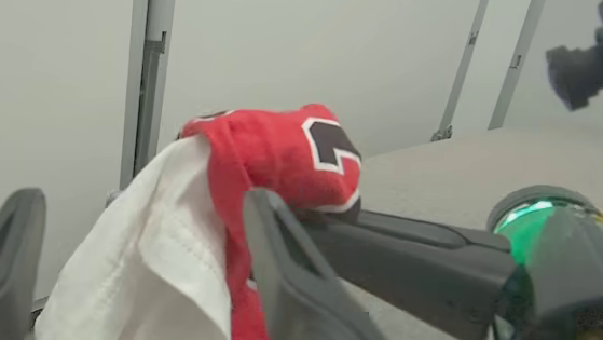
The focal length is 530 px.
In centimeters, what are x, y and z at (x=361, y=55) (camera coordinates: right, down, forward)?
(12.5, -24.5, 119.4)

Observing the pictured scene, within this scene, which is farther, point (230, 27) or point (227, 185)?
point (230, 27)

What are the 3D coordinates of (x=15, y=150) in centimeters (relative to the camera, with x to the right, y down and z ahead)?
(-37.4, -2.6, 63.6)

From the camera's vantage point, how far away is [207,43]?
84.2cm

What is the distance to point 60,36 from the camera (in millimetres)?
633

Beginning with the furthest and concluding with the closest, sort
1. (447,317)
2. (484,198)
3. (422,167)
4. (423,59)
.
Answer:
(423,59) > (422,167) > (484,198) > (447,317)

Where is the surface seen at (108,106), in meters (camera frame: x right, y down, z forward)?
(-0.278, -0.094, 0.734)

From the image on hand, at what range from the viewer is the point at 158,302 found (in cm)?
14.1

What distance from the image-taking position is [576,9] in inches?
55.40

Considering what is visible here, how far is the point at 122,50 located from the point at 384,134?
83.2 centimetres

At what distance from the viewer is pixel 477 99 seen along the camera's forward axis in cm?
160.7

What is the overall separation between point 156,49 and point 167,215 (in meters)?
0.686

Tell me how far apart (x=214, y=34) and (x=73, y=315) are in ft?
2.487

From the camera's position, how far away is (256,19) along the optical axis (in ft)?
2.962

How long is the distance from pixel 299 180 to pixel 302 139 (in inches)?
0.48

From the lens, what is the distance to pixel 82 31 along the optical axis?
0.657 meters

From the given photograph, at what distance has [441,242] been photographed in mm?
156

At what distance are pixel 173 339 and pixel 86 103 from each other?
2.079 feet

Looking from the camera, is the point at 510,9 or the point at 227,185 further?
the point at 510,9

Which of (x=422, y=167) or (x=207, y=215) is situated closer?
(x=207, y=215)

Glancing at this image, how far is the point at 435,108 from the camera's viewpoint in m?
1.568

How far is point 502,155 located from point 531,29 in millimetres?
705

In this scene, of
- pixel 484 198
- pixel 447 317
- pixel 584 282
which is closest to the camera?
pixel 584 282
